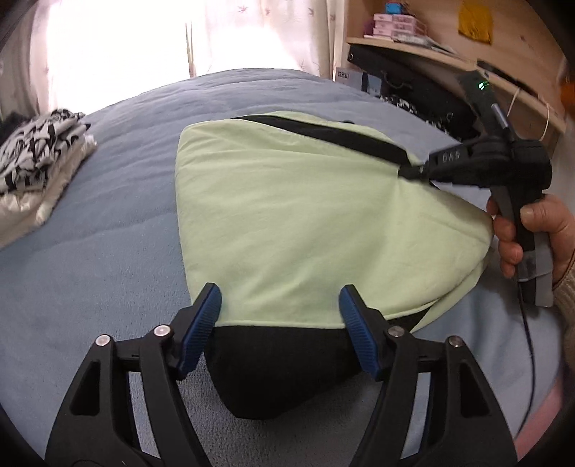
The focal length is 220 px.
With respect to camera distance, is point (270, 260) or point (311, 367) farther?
point (270, 260)

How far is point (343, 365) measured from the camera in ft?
0.339

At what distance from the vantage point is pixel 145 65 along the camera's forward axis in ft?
2.869

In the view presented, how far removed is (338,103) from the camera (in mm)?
541

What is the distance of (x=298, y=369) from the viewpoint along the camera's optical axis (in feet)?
0.326

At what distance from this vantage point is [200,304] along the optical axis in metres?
0.095

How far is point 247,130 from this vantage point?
0.799 ft

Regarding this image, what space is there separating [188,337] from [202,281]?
61mm

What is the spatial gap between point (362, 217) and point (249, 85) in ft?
2.385

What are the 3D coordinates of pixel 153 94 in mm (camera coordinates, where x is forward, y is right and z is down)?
(736, -567, -592)

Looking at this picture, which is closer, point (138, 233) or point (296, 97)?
point (138, 233)

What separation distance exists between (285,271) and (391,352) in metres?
0.082

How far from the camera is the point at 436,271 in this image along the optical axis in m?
0.146

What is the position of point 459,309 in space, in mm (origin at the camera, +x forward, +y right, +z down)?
(145, 162, 74)

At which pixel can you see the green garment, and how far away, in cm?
(287, 215), 16.7 cm

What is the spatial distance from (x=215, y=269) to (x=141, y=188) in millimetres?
208

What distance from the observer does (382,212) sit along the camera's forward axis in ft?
0.610

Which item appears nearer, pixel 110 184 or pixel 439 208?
pixel 439 208

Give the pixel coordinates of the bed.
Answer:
(107,234)
